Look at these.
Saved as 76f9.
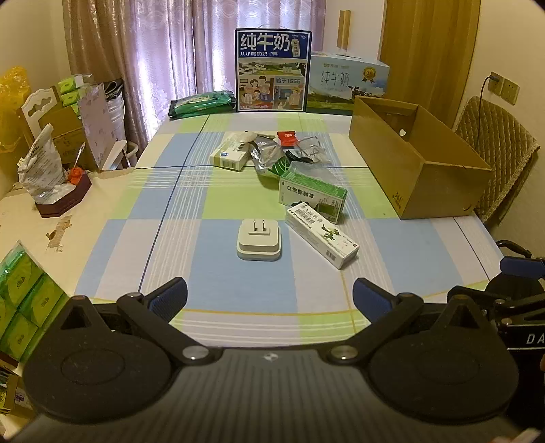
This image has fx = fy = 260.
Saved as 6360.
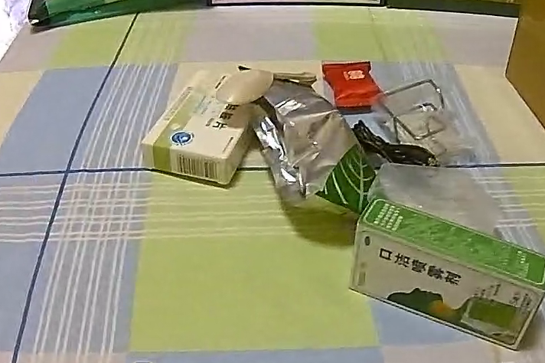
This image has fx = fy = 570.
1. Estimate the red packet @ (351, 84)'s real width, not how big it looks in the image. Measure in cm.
4.5
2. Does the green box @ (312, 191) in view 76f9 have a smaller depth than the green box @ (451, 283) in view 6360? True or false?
false
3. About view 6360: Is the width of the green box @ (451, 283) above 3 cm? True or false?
true
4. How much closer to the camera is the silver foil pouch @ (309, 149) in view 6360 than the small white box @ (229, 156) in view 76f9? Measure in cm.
12.7
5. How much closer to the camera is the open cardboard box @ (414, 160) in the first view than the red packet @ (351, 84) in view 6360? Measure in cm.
13.9
